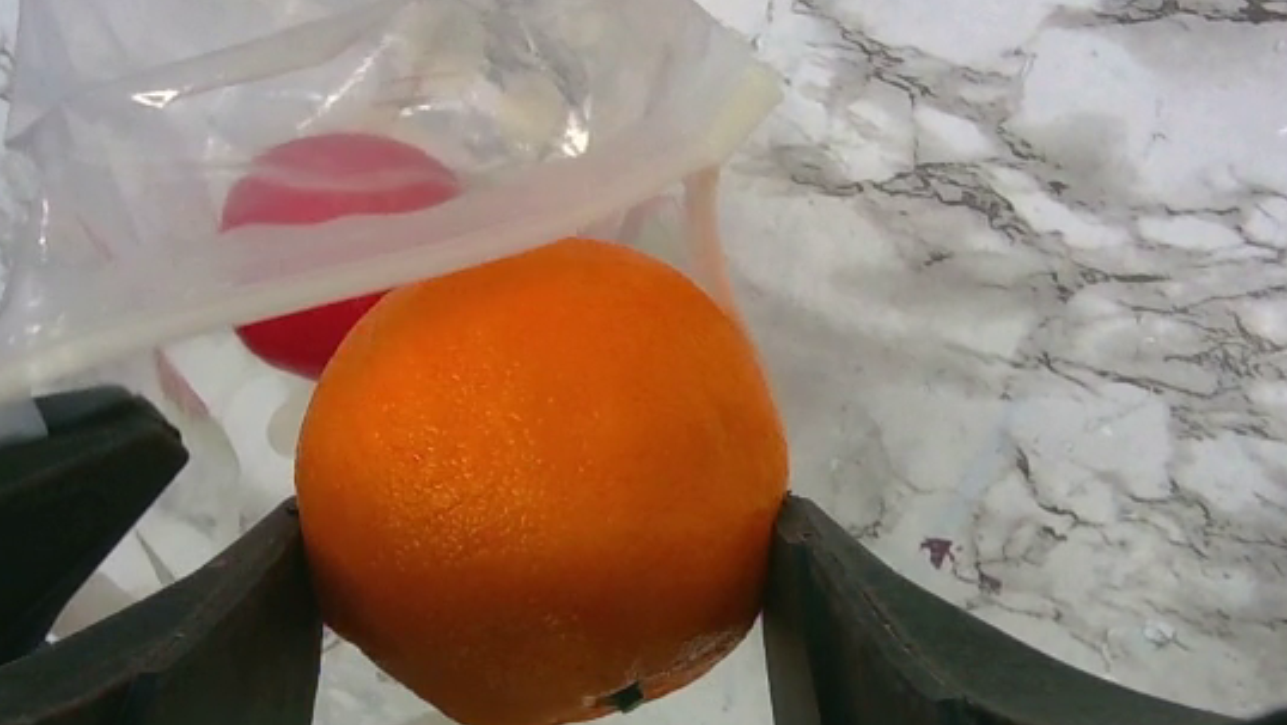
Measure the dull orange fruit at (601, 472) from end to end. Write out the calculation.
Real span: about 6.7 cm
Edge pixels: (308, 558), (779, 421)
Span in pixels = sqrt((779 - 308)^2 + (558 - 421)^2) = 491 px
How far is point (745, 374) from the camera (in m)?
0.132
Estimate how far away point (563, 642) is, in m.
0.117
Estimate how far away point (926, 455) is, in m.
0.276
